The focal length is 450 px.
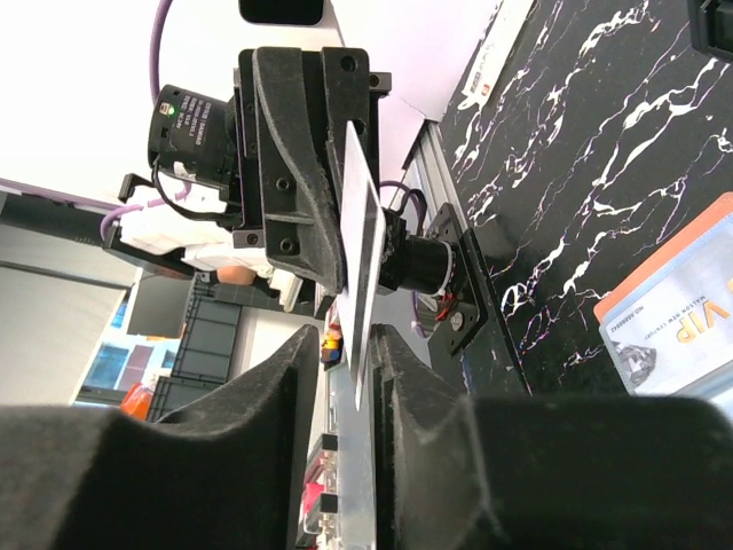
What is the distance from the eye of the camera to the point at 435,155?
661 millimetres

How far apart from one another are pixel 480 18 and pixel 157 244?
1.642 ft

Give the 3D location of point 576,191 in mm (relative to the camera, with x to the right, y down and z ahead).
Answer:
(162, -68, 348)

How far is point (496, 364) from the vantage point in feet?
1.324

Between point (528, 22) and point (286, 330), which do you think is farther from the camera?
point (286, 330)

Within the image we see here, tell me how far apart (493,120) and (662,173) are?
0.261 metres

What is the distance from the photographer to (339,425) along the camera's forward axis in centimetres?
82.8

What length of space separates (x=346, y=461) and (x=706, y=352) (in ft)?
2.062

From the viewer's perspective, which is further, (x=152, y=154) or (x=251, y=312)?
(x=251, y=312)

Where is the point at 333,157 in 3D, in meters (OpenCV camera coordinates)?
(-0.014, -0.052, 0.191)

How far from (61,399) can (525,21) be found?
3036 millimetres

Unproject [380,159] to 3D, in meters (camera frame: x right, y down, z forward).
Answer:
(0.023, -0.202, 0.761)

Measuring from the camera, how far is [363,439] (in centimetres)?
68.9

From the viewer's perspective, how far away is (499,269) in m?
0.427

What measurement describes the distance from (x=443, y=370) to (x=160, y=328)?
0.827 meters

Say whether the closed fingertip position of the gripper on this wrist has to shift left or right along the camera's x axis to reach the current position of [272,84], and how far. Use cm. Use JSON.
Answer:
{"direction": "left", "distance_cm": 3.4}

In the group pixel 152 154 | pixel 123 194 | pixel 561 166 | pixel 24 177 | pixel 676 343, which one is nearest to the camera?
pixel 676 343

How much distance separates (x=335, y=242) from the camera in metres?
0.164

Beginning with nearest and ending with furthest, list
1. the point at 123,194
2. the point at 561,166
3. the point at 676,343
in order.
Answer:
the point at 676,343 < the point at 561,166 < the point at 123,194

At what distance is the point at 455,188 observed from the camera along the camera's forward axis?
1.859 ft

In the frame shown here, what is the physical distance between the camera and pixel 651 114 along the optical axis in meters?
0.294

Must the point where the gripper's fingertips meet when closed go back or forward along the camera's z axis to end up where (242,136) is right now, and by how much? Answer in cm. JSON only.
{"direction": "forward", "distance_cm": 7.5}

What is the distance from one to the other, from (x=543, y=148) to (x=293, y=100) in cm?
28.1

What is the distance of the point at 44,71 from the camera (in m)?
0.606

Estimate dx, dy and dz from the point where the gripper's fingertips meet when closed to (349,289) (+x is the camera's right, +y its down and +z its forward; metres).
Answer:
(0.002, -0.013, 0.007)

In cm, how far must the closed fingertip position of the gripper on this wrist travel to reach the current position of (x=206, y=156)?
18.3
